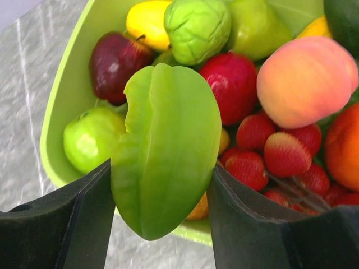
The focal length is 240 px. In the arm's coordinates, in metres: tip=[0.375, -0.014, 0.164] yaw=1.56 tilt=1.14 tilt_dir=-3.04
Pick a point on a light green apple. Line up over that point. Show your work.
Light green apple: pixel (89, 140)
Where the gripper would land: (162, 164)
Error right in the image ≈ -0.099 m
Error up in the image ≈ 0.037 m
Image right, in the arm's axes = (cos(yaw), sin(yaw)) = (cos(1.56), sin(1.56)) = (0.011, 1.000)
Image up, in the arm's axes = (-sin(yaw), cos(yaw)) = (-1.000, 0.011)
Move = error right × image right + error up × image up = -0.099 × (0.011, 1.000) + 0.037 × (-1.000, 0.011) = (-0.038, -0.099) m
Goal = tip + move = (0.375, -0.014) + (-0.038, -0.099) = (0.337, -0.113) m
Distance to move = √((-0.038)² + (-0.099)²) = 0.106 m
Already lined up (within 0.02 m)? 0.106 ≥ 0.02, so no
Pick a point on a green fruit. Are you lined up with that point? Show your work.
Green fruit: pixel (168, 140)
Where the gripper would land: (162, 164)
Error right in the image ≈ 0.013 m
Error up in the image ≈ 0.006 m
Image right, in the arm's axes = (cos(yaw), sin(yaw)) = (cos(1.56), sin(1.56)) = (0.011, 1.000)
Image up, in the arm's axes = (-sin(yaw), cos(yaw)) = (-1.000, 0.011)
Move = error right × image right + error up × image up = 0.013 × (0.011, 1.000) + 0.006 × (-1.000, 0.011) = (-0.006, 0.013) m
Goal = tip + move = (0.375, -0.014) + (-0.006, 0.013) = (0.369, -0.001) m
Distance to move = √((-0.006)² + 0.013²) = 0.014 m
Lined up (within 0.02 m)? 0.014 < 0.02, so yes
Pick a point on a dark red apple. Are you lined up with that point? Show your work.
Dark red apple: pixel (114, 59)
Where the gripper would land: (162, 164)
Error right in the image ≈ -0.080 m
Error up in the image ≈ 0.132 m
Image right, in the arm's axes = (cos(yaw), sin(yaw)) = (cos(1.56), sin(1.56)) = (0.011, 1.000)
Image up, in the arm's axes = (-sin(yaw), cos(yaw)) = (-1.000, 0.011)
Move = error right × image right + error up × image up = -0.080 × (0.011, 1.000) + 0.132 × (-1.000, 0.011) = (-0.133, -0.079) m
Goal = tip + move = (0.375, -0.014) + (-0.133, -0.079) = (0.242, -0.093) m
Distance to move = √((-0.133)² + (-0.079)²) = 0.155 m
Lined up (within 0.02 m)? 0.155 ≥ 0.02, so no
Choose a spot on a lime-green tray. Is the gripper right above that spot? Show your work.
Lime-green tray: pixel (54, 129)
Where the gripper would land: (162, 164)
Error right in the image ≈ -0.146 m
Error up in the image ≈ 0.052 m
Image right, in the arm's axes = (cos(yaw), sin(yaw)) = (cos(1.56), sin(1.56)) = (0.011, 1.000)
Image up, in the arm's axes = (-sin(yaw), cos(yaw)) = (-1.000, 0.011)
Move = error right × image right + error up × image up = -0.146 × (0.011, 1.000) + 0.052 × (-1.000, 0.011) = (-0.054, -0.145) m
Goal = tip + move = (0.375, -0.014) + (-0.054, -0.145) = (0.321, -0.159) m
Distance to move = √((-0.054)² + (-0.145)²) = 0.155 m
Lined up (within 0.02 m)? 0.155 ≥ 0.02, so no
